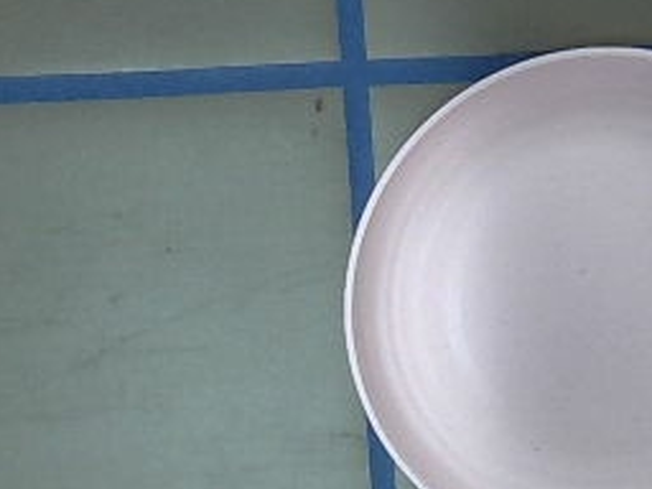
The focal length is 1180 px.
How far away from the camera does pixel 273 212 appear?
47.7 centimetres

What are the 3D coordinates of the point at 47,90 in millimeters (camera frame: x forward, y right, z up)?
(482, -106, 59)

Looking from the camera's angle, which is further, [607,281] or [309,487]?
[309,487]

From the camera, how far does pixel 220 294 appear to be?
48.4cm

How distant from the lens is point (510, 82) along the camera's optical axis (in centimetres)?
43.4

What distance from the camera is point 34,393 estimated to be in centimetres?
49.9

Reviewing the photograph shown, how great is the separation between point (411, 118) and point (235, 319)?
107mm

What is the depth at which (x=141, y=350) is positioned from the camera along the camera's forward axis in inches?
19.32

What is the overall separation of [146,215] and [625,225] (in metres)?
0.189

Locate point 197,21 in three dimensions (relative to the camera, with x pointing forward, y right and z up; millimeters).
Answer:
(472, -48, 85)

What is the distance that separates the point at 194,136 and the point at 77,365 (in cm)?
10.5

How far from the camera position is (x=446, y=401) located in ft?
1.528

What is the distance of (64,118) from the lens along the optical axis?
1.585ft

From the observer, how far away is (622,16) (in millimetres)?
448

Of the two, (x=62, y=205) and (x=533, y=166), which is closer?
(x=533, y=166)

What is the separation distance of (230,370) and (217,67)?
0.120m

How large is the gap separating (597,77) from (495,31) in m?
0.046

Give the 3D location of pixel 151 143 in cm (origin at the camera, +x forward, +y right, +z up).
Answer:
(48.0, -6.7, 3.9)

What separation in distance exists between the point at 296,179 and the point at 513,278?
9.4 centimetres

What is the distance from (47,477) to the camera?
19.80 inches
